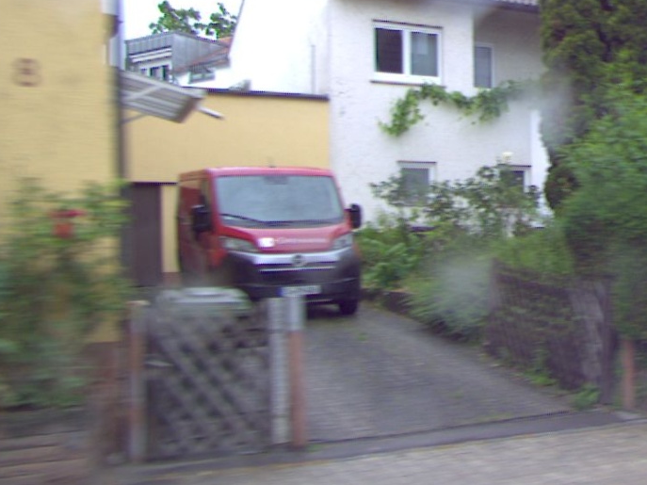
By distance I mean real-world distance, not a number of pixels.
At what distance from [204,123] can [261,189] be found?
564 centimetres

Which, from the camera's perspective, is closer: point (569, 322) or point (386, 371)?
point (569, 322)

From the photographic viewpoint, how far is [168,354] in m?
6.85

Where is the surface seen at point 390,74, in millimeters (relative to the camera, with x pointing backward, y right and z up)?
(-21523, 1561, 3687)

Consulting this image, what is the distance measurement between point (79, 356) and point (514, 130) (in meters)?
17.6

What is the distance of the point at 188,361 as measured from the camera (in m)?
6.89

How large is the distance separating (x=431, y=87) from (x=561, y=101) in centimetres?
788

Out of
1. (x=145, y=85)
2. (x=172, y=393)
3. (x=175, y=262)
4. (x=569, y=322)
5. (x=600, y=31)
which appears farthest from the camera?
(x=175, y=262)

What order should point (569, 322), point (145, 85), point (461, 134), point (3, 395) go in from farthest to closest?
point (461, 134)
point (145, 85)
point (569, 322)
point (3, 395)

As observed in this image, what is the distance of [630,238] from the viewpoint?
24.1 feet

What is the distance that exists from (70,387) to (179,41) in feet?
131

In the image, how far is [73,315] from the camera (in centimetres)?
635

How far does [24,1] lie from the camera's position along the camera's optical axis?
6.48 meters

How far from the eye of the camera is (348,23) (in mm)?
21216

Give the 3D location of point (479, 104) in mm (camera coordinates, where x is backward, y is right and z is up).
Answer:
(-22158, 3722, 3204)

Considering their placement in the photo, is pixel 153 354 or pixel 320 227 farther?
pixel 320 227

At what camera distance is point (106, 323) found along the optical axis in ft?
21.4

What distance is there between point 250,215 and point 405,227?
169 inches

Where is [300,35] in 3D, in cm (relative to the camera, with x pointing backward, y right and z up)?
(-2254, -45, 468)

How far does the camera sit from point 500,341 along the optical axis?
31.9 feet

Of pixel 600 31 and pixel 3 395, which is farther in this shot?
pixel 600 31

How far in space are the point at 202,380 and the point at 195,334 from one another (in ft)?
1.13

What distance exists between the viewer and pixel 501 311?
10.3m
